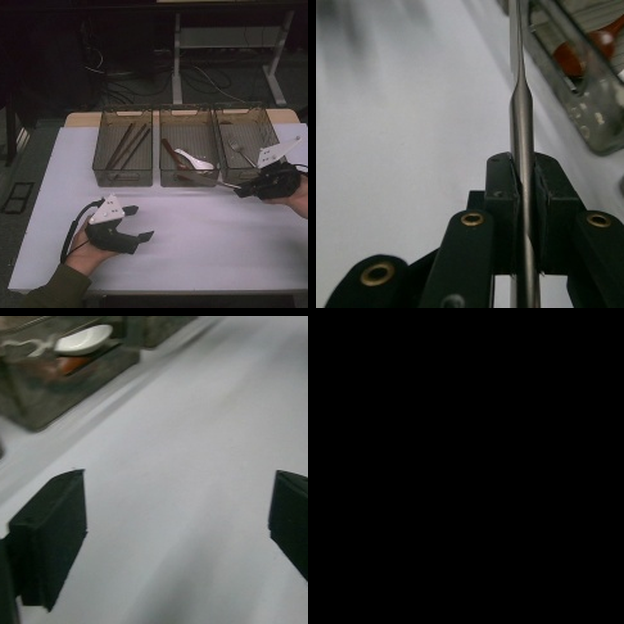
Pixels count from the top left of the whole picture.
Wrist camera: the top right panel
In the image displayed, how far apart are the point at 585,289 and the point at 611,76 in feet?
0.382

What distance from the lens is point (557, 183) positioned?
79 millimetres

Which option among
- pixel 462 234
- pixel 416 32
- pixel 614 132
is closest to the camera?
pixel 462 234

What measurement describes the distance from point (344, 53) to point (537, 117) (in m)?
0.207

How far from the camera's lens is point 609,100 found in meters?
0.154

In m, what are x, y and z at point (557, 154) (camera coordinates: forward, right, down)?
(0.202, 0.065, 0.000)

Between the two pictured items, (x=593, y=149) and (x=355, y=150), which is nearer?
(x=593, y=149)

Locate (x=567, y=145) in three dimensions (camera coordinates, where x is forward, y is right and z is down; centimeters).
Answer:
(20.4, 7.4, -0.6)

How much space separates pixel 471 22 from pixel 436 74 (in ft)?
0.245

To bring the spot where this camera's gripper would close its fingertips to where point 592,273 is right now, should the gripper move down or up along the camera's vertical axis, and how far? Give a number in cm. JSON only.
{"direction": "down", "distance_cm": 1.8}

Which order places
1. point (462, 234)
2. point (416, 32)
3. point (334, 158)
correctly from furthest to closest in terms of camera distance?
point (416, 32)
point (334, 158)
point (462, 234)

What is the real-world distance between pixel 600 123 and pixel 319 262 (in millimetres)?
209

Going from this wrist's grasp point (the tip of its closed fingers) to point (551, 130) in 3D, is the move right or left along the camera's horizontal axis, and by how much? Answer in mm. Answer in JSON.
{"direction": "right", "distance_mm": 46}

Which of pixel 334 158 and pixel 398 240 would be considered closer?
pixel 398 240

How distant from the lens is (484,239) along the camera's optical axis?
0.063m

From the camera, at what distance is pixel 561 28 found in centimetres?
16.8

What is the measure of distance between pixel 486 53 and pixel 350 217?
0.592 feet

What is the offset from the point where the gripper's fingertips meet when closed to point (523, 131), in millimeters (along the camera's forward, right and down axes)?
(8, 6, -16)

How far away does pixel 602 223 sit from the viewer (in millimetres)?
66

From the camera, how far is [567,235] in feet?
0.236

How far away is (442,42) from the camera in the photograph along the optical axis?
0.904 ft

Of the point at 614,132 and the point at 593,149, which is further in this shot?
the point at 593,149

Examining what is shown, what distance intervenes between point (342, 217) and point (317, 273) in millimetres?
39

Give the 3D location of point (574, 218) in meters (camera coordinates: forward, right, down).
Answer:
(0.069, 0.027, 0.017)

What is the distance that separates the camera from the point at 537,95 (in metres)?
0.229

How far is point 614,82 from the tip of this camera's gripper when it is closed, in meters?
0.078

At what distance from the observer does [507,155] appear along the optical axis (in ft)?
0.368
